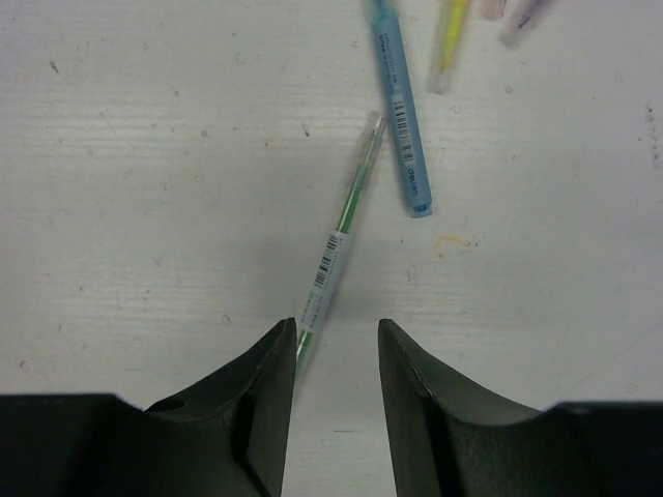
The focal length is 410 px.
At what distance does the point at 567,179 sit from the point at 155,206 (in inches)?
7.37

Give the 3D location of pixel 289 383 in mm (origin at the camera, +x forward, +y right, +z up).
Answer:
(121, -15, -38)

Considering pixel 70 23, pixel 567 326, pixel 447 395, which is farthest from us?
pixel 567 326

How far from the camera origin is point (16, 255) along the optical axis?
0.18 m

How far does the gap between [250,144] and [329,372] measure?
0.372ft

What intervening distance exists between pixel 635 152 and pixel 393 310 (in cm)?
13.3

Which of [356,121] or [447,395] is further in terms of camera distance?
[356,121]

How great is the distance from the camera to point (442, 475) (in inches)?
2.54

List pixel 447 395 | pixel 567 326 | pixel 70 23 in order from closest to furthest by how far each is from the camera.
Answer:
pixel 447 395
pixel 70 23
pixel 567 326

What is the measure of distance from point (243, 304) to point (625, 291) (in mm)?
186

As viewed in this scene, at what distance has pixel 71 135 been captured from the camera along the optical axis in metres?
0.17

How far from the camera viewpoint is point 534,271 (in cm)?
19.4

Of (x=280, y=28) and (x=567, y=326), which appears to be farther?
(x=567, y=326)

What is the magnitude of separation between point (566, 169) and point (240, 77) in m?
0.15

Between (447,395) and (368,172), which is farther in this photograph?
(368,172)

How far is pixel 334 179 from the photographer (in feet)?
0.60

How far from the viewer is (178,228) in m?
0.18

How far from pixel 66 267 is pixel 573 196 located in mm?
236

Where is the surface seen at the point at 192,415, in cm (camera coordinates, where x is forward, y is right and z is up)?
(6.7, -2.4, -2.7)

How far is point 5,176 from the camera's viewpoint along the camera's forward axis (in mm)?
176

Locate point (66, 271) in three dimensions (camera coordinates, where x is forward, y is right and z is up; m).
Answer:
(0.185, -0.125, -0.008)

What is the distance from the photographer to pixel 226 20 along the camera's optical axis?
0.548ft

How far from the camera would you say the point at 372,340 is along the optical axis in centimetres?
19.8
